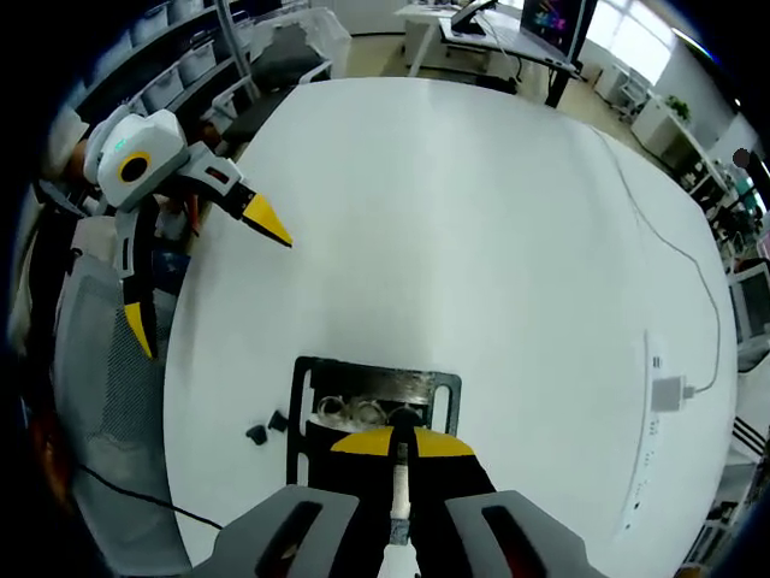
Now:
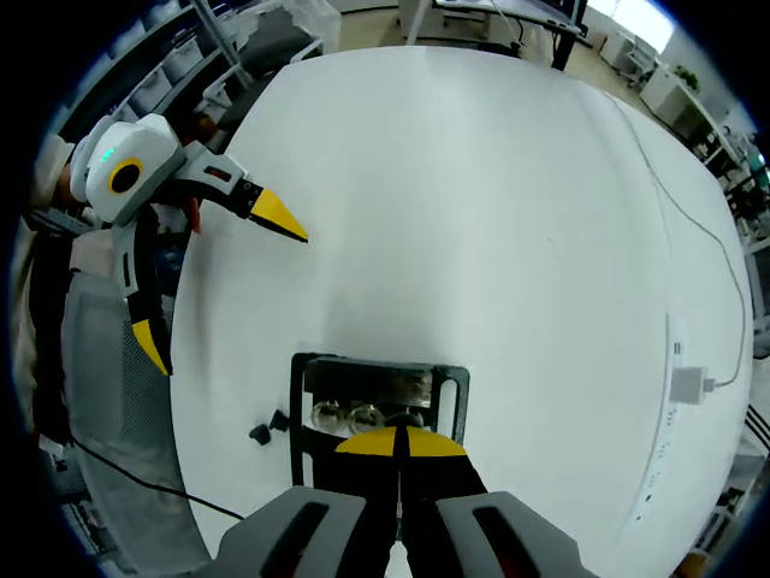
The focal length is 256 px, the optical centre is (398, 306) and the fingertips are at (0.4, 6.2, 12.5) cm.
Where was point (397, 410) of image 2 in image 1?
[399, 405]
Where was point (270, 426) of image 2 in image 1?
[268, 426]
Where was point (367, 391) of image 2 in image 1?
[369, 388]
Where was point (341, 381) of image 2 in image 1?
[344, 378]
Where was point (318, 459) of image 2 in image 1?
[313, 459]
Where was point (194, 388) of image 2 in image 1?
[189, 387]
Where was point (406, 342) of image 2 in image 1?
[397, 349]
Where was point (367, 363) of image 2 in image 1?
[368, 363]
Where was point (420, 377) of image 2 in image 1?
[418, 376]
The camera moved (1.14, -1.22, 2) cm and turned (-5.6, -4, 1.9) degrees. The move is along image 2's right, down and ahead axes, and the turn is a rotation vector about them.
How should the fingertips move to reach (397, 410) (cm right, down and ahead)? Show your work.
Same point in image 1: (399, 405)
Lens distortion: small
Without the rotation = (399, 405) rotated by (5.6, 4, -1.9) degrees = (419, 377)
Parallax in y = 377 - 410 = -33 px
Pixels from centre = 377 - 306 = 71 px
Depth = (focal length * move down - pixels from centre * move ahead) / parallax = (256 * (-1.22) - 71 * 2) / (-33) = (-312.32 - 142) / (-33) = -454.32 / (-33) = 13.8 cm
Right of the camera ~ -0.1 cm
Down from the camera ~ 5.9 cm
From the fingertips = (right, down, depth) - fingertips = (-0.1, 5.9, 13.8) - (0.4, 6.2, 12.5) = (-0.5, -0.3, 1.3) cm
Would closing now pinch that exact spot? maybe
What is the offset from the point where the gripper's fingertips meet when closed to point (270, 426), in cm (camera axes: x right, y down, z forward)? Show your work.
Same point in image 1: (268, 426)
Lens distortion: noticeable, but triangulation still works here
Without the rotation = (268, 426) rotated by (5.6, 4, -1.9) degrees = (298, 397)
Parallax in y = 397 - 426 = -29 px
Pixels from centre = 397 - 306 = 91 px
Depth = (focal length * move down - pixels from centre * move ahead) / parallax = (256 * (-1.22) - 91 * 2) / (-29) = (-312.32 - 182) / (-29) = -494.32 / (-29) = 17.0 cm
Right of the camera ~ -10.3 cm
Down from the camera ~ 9.6 cm
From the fingertips = (right, down, depth) - fingertips = (-10.3, 9.6, 17.0) - (0.4, 6.2, 12.5) = (-10.7, 3.4, 4.5) cm
Would closing now pinch that exact spot? no
